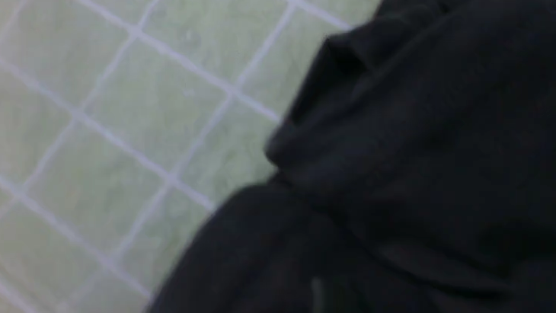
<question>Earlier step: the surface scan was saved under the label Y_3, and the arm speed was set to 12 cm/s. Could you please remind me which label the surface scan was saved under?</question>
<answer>The surface scan was saved under the label Y_3.</answer>
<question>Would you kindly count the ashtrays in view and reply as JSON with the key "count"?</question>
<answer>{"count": 0}</answer>
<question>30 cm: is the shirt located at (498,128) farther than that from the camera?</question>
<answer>No.</answer>
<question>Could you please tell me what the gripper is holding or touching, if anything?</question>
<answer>I can't see the gripper clearly in this photo, so I can't tell whether it is holding or touching anything.</answer>
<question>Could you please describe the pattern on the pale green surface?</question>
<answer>It has a grid of lighter, whitish lines that divide it into squares.</answer>
